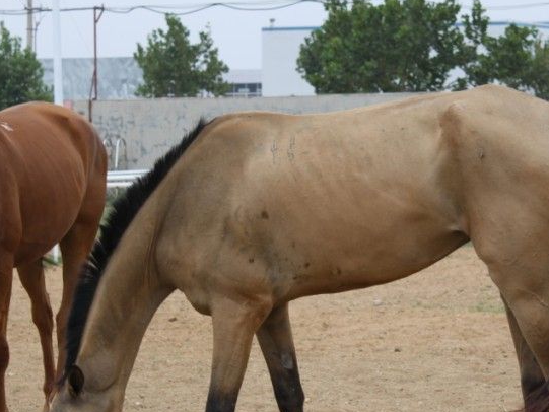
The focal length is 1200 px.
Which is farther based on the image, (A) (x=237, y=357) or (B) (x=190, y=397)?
(B) (x=190, y=397)

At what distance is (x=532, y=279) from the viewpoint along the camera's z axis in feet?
16.8

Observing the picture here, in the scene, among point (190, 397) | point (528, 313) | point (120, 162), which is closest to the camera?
point (528, 313)

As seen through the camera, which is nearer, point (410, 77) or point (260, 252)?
point (260, 252)

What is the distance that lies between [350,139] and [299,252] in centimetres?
58

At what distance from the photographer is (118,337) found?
5.48 m

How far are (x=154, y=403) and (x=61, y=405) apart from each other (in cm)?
275

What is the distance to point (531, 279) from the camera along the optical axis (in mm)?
5114

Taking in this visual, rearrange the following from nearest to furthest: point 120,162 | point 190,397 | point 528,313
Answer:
point 528,313 → point 190,397 → point 120,162

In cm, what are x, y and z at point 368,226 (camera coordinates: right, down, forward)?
(42, 9, 535)

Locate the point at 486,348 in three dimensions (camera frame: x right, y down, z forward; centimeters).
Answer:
(165, 111, 926)

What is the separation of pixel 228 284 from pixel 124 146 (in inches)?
943

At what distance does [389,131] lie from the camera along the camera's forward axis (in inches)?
215

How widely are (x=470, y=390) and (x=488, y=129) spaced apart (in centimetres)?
320

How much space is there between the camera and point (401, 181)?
5337mm

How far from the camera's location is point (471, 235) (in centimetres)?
530

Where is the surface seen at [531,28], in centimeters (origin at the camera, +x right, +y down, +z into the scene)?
(707, -489, 3284)

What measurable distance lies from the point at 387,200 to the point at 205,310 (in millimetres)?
969

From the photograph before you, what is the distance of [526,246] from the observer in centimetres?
511

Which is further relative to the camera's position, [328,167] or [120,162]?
[120,162]

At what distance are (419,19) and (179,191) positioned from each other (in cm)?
2769

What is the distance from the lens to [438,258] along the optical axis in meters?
5.61

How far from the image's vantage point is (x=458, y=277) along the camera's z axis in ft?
43.2
